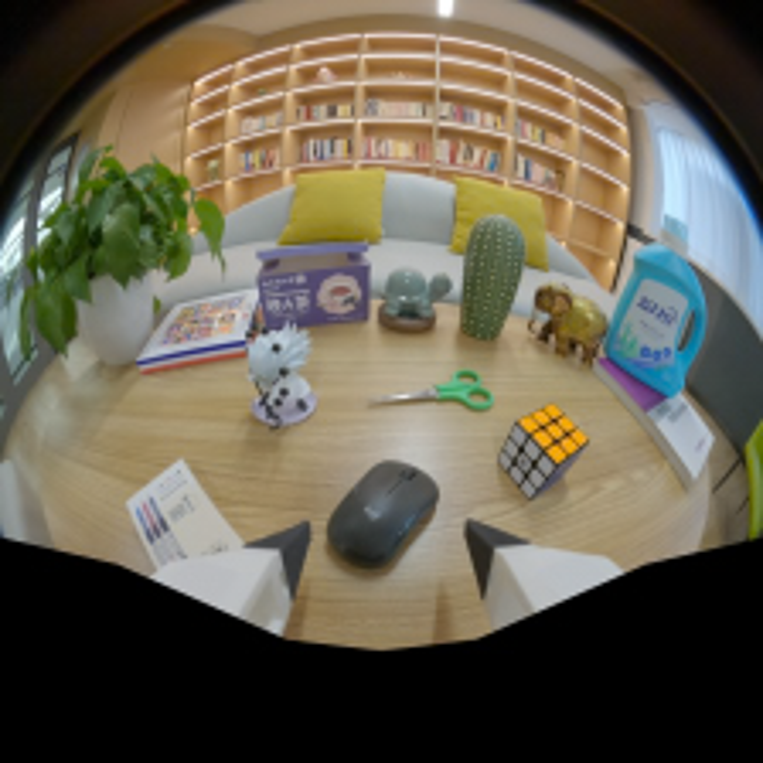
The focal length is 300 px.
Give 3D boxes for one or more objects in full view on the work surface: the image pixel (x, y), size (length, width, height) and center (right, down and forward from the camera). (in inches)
- black computer mouse: [393, 499]; [3.3, 2.0, 1.3]; [0.1, 3.7, 7.7] in
- rubik's cube: [543, 444]; [2.2, 2.2, 2.1]; [5.4, 2.5, 8.8] in

